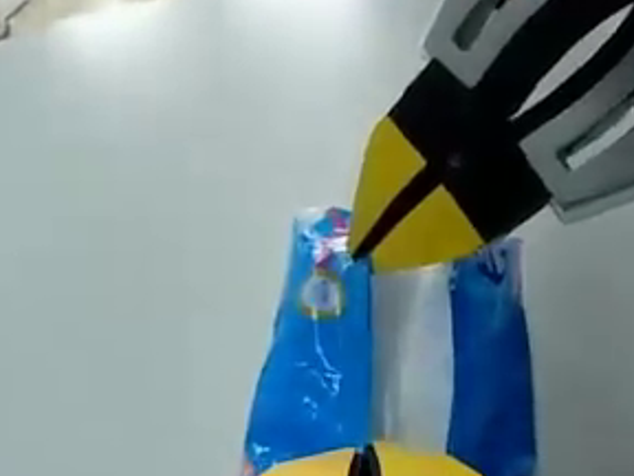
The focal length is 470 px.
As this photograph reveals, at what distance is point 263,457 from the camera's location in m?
0.136

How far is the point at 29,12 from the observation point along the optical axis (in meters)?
2.850

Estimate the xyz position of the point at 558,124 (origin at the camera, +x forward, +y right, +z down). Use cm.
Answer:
(9.9, 5.7, -2.8)

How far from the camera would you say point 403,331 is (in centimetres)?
14.8

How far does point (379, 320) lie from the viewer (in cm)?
15.4

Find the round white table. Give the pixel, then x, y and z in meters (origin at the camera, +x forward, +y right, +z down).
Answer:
[71, 241], at (0.273, -0.159, 0.002)

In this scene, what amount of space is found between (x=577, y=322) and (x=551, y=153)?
138 millimetres

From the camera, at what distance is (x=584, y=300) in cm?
20.8

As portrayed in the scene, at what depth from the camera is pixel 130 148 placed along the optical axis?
1.044ft

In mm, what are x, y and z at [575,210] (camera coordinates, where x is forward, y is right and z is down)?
(101, 63, -7)

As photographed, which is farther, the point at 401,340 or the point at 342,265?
the point at 342,265

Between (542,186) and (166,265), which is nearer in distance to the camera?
(542,186)

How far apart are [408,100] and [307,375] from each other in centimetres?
8.9

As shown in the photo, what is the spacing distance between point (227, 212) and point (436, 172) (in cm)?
16.8

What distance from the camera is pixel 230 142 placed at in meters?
0.307

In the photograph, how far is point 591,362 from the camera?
0.188 metres

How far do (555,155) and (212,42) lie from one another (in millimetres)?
370

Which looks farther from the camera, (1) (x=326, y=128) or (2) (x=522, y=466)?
(1) (x=326, y=128)
